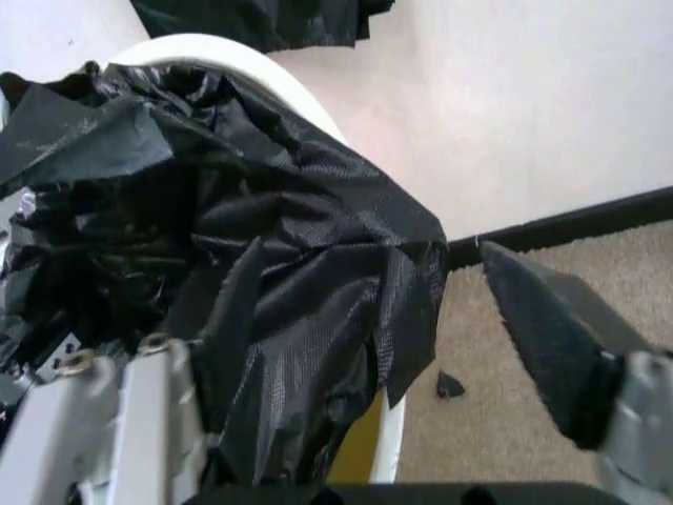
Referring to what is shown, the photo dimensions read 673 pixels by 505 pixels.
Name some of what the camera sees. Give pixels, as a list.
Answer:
- trash bin (263, 78)

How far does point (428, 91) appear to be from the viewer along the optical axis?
0.472 meters

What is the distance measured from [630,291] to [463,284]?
9.56 inches

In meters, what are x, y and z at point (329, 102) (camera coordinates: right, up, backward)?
(-0.004, 0.165, -0.496)

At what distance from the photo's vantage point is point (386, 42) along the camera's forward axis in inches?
17.41

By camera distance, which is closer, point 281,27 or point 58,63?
point 281,27

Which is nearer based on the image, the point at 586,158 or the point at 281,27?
the point at 281,27

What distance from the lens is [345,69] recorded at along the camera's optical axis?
1.532 feet

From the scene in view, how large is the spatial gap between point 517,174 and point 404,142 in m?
0.186

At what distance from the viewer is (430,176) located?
1.815ft

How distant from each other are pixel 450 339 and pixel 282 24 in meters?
0.447

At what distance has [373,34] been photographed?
0.437 metres

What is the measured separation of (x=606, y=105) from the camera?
46.2cm

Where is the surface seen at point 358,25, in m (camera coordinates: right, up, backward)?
(0.026, 0.174, -0.345)

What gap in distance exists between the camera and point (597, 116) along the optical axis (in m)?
0.471

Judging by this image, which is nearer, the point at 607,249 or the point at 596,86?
the point at 596,86

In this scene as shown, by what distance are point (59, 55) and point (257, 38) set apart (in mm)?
302

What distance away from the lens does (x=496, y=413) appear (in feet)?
1.635
